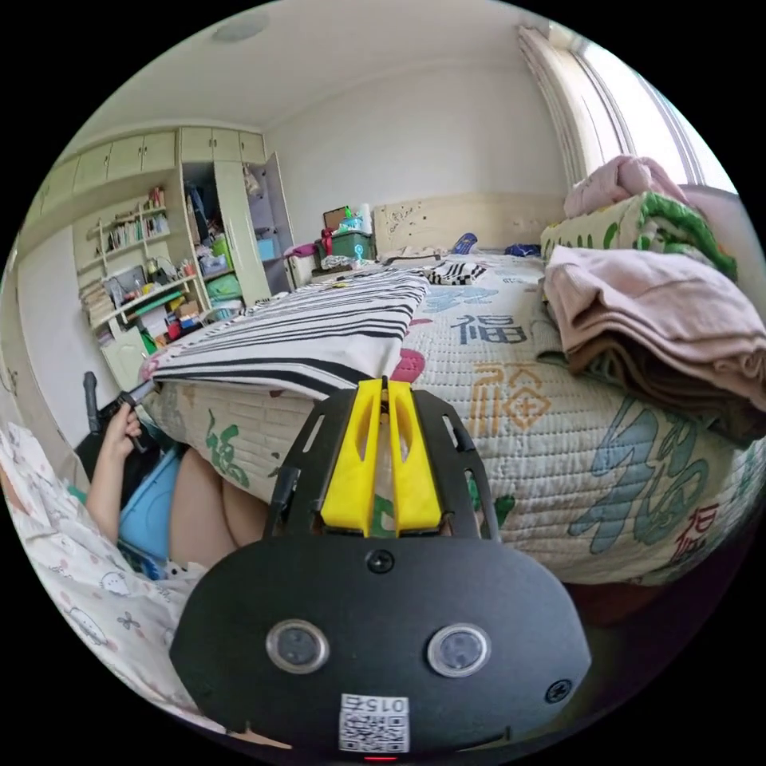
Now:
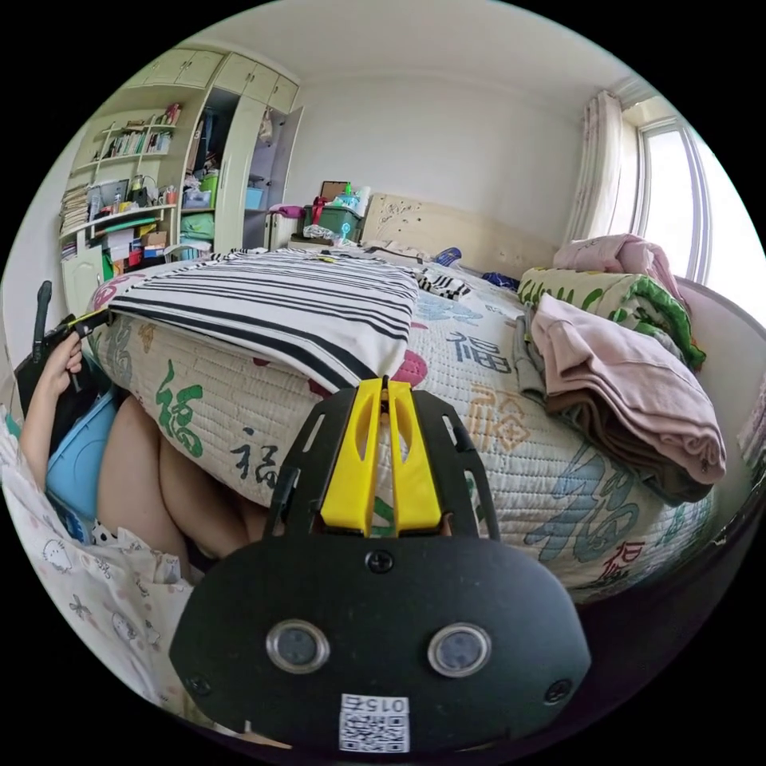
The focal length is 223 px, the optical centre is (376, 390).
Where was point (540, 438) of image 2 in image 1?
[565, 406]
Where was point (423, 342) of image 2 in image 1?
[423, 336]
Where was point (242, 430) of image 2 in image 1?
[271, 455]
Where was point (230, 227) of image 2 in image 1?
[254, 280]
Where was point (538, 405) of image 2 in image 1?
[560, 368]
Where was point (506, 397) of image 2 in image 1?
[517, 369]
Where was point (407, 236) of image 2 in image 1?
[419, 237]
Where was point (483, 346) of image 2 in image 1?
[494, 321]
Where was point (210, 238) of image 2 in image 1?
[239, 295]
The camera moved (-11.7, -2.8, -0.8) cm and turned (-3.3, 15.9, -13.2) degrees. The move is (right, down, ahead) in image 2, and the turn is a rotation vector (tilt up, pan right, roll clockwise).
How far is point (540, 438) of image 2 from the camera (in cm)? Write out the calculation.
Match in image 1: (565, 406)
Lens distortion: too large to triangulate
Depth ≈ 35.8 cm
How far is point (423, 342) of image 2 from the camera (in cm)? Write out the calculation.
Match in image 1: (423, 336)
Lens distortion: small
Corrected for the turn = (423, 336) rotated by (3.3, -15.9, 13.2) degrees = (374, 329)
Disparity in x = 374 - 423 = -49 px
Pixels from centre = 374 - 376 = -2 px
Depth = (focal length · move right - pixels from centre · move ahead) / disparity = (223 · (-11.7) - (-2) · (-0.8)) / (-49) = (-2609.1 - 1.6) / (-49) = -2610.7 / (-49) = 53.3 cm
